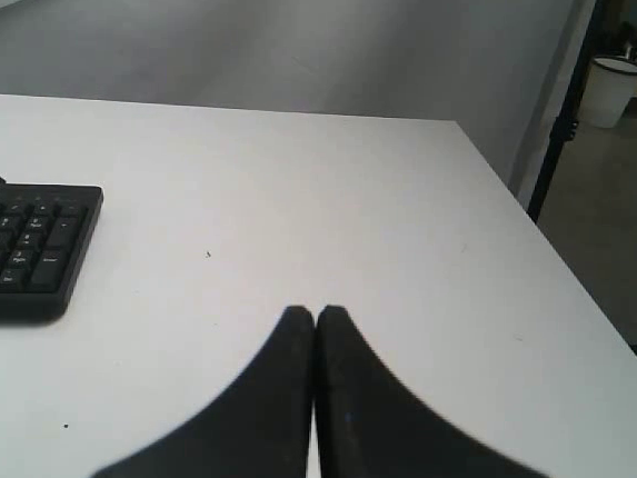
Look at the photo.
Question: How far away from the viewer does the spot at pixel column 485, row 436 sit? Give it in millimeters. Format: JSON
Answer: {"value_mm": 324}

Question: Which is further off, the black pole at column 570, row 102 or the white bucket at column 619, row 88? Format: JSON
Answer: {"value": "white bucket"}

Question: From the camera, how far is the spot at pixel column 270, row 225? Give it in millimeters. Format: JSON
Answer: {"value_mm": 472}

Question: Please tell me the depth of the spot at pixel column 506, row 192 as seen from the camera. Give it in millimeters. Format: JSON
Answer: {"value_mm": 575}

